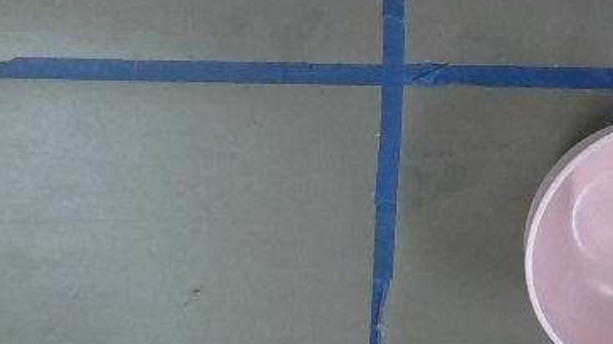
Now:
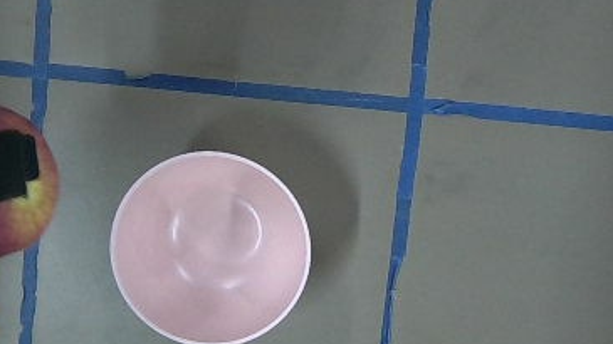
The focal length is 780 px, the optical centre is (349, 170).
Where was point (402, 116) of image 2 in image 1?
[374, 91]
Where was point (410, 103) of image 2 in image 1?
[385, 72]
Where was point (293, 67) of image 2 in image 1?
[214, 34]
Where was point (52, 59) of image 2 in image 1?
out of view
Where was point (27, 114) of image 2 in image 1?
out of view
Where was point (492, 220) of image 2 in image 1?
[509, 224]
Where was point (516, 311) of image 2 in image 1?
[546, 339]
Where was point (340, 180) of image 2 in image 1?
[295, 185]
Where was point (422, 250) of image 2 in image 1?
[415, 270]
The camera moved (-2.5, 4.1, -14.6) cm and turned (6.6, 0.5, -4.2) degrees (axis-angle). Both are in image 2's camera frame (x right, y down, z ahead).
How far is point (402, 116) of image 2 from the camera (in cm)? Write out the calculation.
Match in image 1: (374, 91)
Lens distortion: small
With the camera's turn undone = (374, 91) rotated by (-6.6, -0.5, 4.2) degrees = (369, 183)
Disparity in y = 183 - 116 = 67 px
Pixels from centre = 183 - 170 = 13 px
Depth = (focal length * move down - pixels from centre * move ahead) / disparity = (780 * 4.1 - 13 * (-14.6)) / 67 = (3198 - (-189.8)) / 67 = 3387.8 / 67 = 50.6 cm
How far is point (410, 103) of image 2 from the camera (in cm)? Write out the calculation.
Match in image 1: (385, 72)
Lens distortion: small
With the camera's turn undone = (385, 72) rotated by (-6.6, -0.5, 4.2) degrees = (382, 165)
Disparity in y = 165 - 103 = 62 px
Pixels from centre = 165 - 170 = -5 px
Depth = (focal length * move down - pixels from centre * move ahead) / disparity = (780 * 4.1 - (-5) * (-14.6)) / 62 = (3198 - 73) / 62 = 3125 / 62 = 50.4 cm
